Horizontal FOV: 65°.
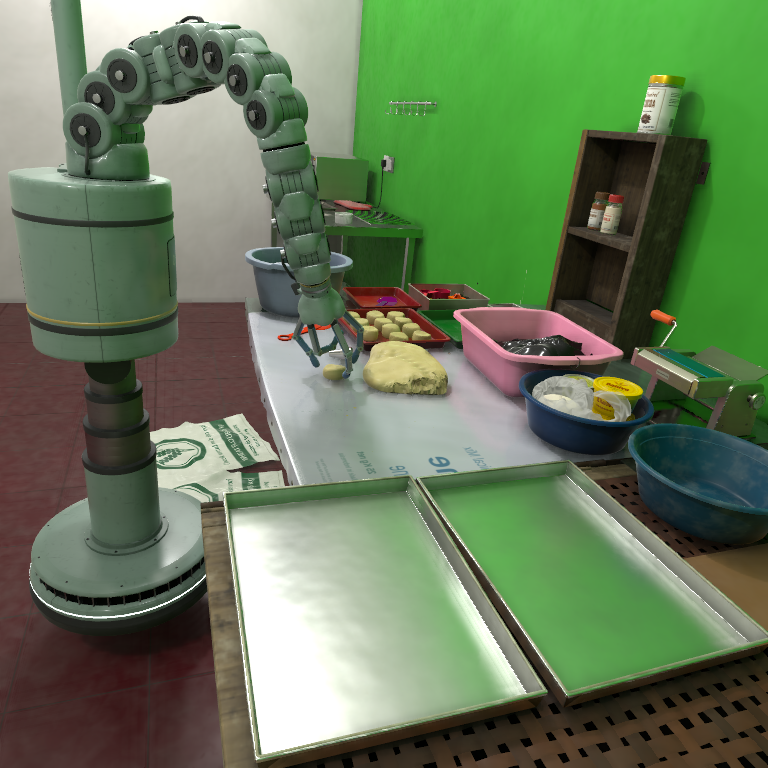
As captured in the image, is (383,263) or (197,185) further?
(197,185)

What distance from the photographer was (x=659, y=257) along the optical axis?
1.517 metres

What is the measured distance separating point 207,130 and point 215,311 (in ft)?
3.768

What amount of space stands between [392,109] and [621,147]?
2.010 meters

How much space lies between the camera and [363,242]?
3.999 meters

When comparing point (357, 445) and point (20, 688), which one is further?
point (20, 688)

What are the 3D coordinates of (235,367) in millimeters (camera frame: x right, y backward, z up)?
(-800, -3218, 89)

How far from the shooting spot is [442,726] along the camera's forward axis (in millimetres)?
568

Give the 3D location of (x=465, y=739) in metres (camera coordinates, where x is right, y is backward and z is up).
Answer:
(0.077, -0.566, -0.337)

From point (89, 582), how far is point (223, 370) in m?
1.901

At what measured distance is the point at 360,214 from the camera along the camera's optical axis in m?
3.195

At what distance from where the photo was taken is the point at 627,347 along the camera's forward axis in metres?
1.606

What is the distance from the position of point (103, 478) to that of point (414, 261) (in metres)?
2.164

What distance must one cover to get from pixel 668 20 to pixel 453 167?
1.246m

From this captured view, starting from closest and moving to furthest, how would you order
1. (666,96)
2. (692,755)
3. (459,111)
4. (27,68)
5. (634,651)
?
(692,755), (634,651), (666,96), (459,111), (27,68)

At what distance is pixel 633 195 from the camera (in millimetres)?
1647

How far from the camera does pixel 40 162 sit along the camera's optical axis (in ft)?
11.743

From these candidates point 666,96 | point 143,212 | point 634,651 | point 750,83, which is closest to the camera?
point 634,651

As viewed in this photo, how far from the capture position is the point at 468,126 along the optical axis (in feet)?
8.346

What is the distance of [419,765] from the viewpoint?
541mm

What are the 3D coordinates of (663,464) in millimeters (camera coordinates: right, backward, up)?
(491, -1050, -141)

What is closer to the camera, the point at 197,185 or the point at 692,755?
the point at 692,755

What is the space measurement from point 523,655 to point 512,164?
1.980 meters
